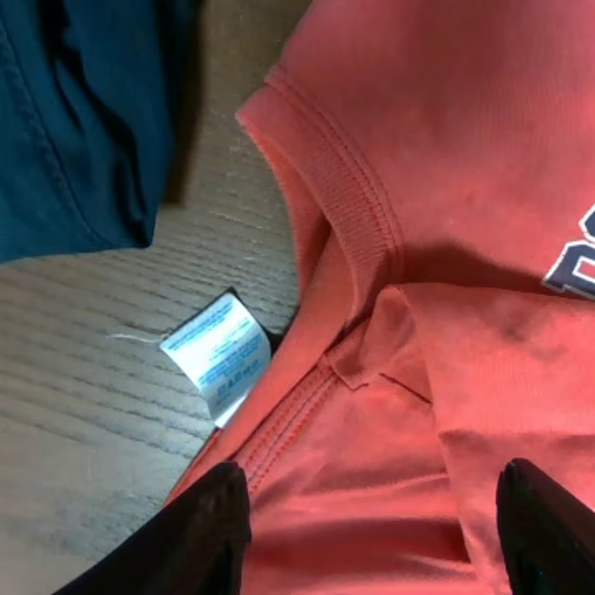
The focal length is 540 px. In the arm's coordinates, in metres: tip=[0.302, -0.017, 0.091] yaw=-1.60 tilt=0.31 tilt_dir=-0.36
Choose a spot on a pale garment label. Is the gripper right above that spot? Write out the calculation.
Pale garment label: pixel (217, 347)
Spot straight below the gripper: (344, 358)
Error right in the image ≈ -0.045 m
Error up in the image ≈ 0.000 m
Image right, in the arm's axes = (cos(yaw), sin(yaw)) = (cos(-1.60), sin(-1.60)) = (-0.029, -1.000)
Image up, in the arm's axes = (-sin(yaw), cos(yaw)) = (1.000, -0.029)
Move = error right × image right + error up × image up = -0.045 × (-0.029, -1.000) + 0.000 × (1.000, -0.029) = (0.001, 0.045) m
New position = tip + move = (0.302, -0.017) + (0.001, 0.045) = (0.303, 0.028) m
Distance to move = √(0.001² + 0.045²) = 0.045 m
Lined up (within 0.02 m)? 0.045 ≥ 0.02, so no
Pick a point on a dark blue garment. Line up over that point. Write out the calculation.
Dark blue garment: pixel (19, 156)
Spot straight below the gripper: (344, 358)
Error right in the image ≈ -0.087 m
Error up in the image ≈ 0.061 m
Image right, in the arm's axes = (cos(yaw), sin(yaw)) = (cos(-1.60), sin(-1.60)) = (-0.029, -1.000)
Image up, in the arm's axes = (-sin(yaw), cos(yaw)) = (1.000, -0.029)
Move = error right × image right + error up × image up = -0.087 × (-0.029, -1.000) + 0.061 × (1.000, -0.029) = (0.064, 0.085) m
New position = tip + move = (0.302, -0.017) + (0.064, 0.085) = (0.366, 0.068) m
Distance to move = √(0.064² + 0.085²) = 0.106 m
Already lined up (within 0.02 m)? 0.106 ≥ 0.02, so no
